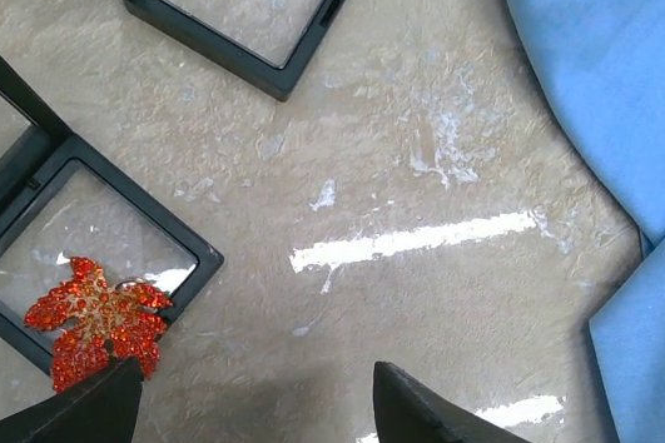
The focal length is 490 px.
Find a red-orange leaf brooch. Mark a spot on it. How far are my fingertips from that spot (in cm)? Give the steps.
Where the fingertips would meet: at (255, 371), depth ≈ 14.8 cm
Red-orange leaf brooch: at (119, 324), depth ≈ 16.0 cm
Ahead = object depth − fingertip depth = 16.0 − 14.8 = 1.2 cm
Right of the fingertips ≈ -4.5 cm
Down from the fingertips ≈ -1.3 cm
Total distance = √(ahead² + right² + down²) = √(1.2² + (-4.5)² + (-1.3)²) = 4.8 cm
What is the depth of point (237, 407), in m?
0.178
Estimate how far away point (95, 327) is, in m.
0.158
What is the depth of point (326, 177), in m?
0.182
